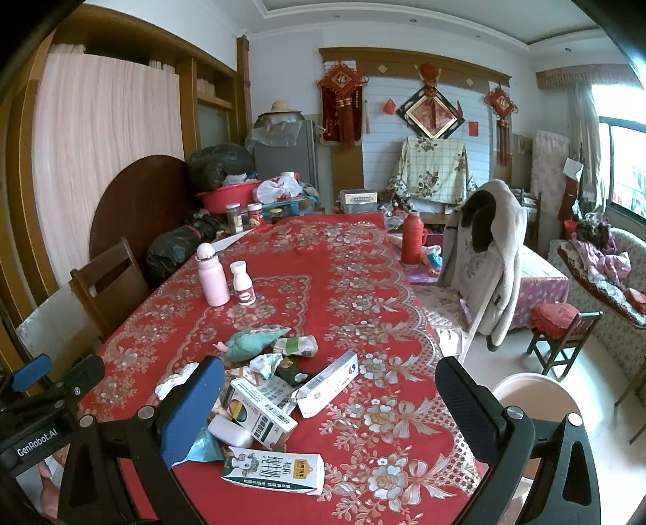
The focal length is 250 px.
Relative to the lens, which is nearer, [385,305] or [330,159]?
[385,305]

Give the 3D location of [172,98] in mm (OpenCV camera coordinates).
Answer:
(-1178, -1342, 1407)

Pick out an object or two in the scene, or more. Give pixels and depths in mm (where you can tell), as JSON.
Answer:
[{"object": "shared milk carton", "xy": [275, 471], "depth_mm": 204}, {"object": "long box", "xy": [328, 383], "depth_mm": 334}, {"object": "bin", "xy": [539, 406]}]

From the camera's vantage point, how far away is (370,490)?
20.1cm

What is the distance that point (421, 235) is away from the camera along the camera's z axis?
1.395 m

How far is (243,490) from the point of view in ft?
0.667

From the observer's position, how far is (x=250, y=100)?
2.498 metres

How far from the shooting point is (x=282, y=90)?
248.0cm

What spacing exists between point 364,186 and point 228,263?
230.9cm

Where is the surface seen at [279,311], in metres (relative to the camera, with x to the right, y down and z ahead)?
(-0.103, 0.116, 0.584)

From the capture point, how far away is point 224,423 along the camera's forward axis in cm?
26.7

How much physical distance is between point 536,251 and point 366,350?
10.756 feet

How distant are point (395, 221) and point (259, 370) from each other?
95.81 inches

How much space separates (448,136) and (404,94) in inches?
28.74

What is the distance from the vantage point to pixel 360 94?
7.804 ft

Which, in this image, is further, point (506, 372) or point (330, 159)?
point (330, 159)

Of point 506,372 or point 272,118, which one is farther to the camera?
point 272,118

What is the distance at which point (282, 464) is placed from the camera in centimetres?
21.3
